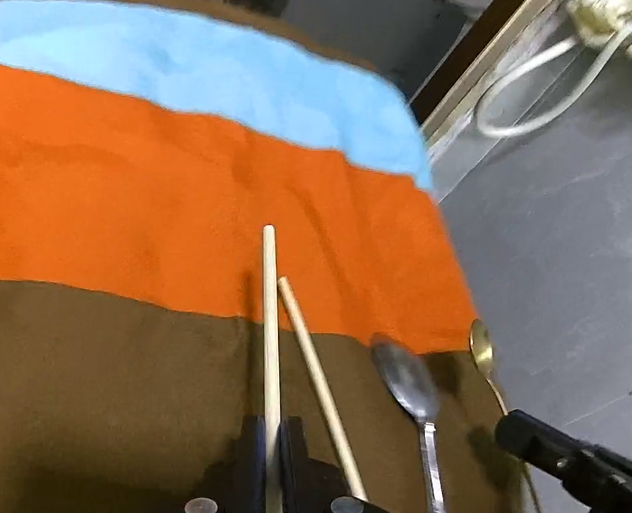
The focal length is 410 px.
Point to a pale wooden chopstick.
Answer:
[269,328]

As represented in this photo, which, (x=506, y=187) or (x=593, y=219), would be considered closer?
(x=593, y=219)

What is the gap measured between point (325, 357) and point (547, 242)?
0.686 meters

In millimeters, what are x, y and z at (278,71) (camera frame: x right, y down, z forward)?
(-28, -161, 326)

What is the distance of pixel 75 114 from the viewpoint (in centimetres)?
19.5

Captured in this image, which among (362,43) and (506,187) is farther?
(362,43)

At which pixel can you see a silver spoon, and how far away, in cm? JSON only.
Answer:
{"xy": [409, 388], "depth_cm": 18.9}

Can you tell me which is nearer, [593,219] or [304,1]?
[593,219]

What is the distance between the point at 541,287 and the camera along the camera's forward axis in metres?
0.691

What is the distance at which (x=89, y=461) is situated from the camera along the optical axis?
0.342 feet

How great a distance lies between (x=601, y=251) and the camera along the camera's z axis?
0.588 m

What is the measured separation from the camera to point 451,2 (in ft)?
3.171

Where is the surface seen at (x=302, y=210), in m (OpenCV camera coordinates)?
(-0.008, -0.027, 0.238)

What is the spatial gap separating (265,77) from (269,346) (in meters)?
0.251

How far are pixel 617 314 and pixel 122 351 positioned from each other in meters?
0.703

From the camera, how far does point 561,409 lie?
0.584 m

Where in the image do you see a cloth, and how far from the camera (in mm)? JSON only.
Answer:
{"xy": [44, 183], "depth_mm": 161}

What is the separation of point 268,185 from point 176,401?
0.142 m

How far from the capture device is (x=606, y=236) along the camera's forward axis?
583 millimetres

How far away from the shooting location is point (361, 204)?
277mm
